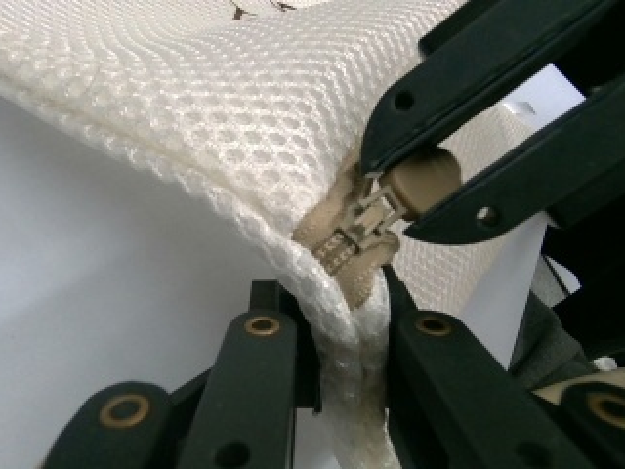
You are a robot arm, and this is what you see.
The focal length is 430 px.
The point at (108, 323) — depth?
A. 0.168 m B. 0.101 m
B.
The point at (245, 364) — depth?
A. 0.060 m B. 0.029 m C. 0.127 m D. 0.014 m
A.
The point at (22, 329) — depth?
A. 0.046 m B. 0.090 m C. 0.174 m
B.
